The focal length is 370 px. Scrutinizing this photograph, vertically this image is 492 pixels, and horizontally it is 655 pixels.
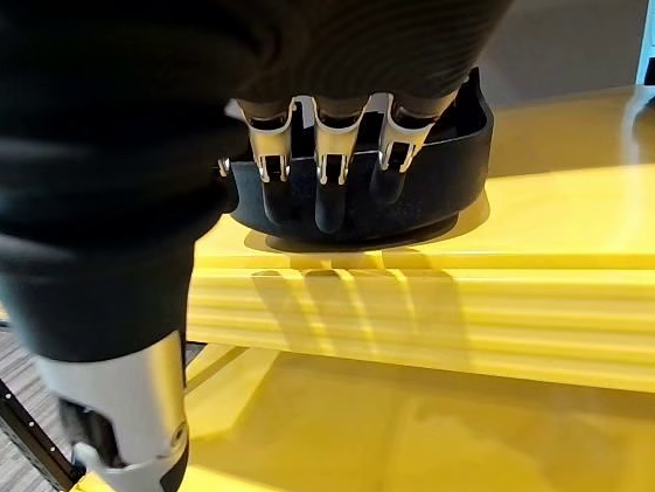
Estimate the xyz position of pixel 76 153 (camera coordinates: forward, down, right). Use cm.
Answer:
(4.4, -1.1, -2.9)

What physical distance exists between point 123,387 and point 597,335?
0.487 ft

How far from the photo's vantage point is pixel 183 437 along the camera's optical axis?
0.08 m

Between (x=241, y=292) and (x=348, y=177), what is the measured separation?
3.17 inches

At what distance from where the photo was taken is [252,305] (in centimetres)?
19.1

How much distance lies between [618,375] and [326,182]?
13.1 centimetres

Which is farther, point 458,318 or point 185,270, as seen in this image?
point 458,318

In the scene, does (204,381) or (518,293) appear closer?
(518,293)

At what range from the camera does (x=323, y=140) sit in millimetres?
140

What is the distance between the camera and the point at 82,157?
4.4cm

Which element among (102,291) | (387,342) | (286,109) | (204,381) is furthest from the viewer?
(204,381)

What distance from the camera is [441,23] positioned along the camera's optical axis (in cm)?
7.3

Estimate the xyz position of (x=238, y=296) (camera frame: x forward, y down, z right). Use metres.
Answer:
(0.192, 0.027, -0.047)

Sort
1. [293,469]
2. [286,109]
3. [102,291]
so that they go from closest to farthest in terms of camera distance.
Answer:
1. [102,291]
2. [286,109]
3. [293,469]

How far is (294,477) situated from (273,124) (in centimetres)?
42.9

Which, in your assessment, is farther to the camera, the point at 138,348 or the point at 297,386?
the point at 297,386

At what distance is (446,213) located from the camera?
181 mm

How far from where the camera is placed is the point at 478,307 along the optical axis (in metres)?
0.14

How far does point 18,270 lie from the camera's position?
0.159ft

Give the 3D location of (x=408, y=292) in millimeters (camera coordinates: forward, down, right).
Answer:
(154, 20, 34)

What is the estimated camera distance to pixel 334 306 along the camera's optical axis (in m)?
0.17

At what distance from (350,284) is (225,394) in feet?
1.60

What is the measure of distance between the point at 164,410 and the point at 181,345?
15mm
